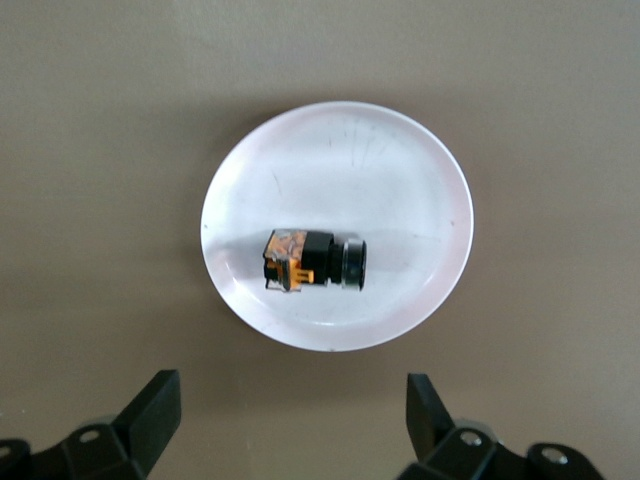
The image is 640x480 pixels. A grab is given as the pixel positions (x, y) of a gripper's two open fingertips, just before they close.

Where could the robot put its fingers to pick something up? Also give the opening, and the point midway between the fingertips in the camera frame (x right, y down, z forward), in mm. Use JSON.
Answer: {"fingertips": [[254, 266], [375, 245]], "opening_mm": 88, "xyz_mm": [-6, 10, 278]}

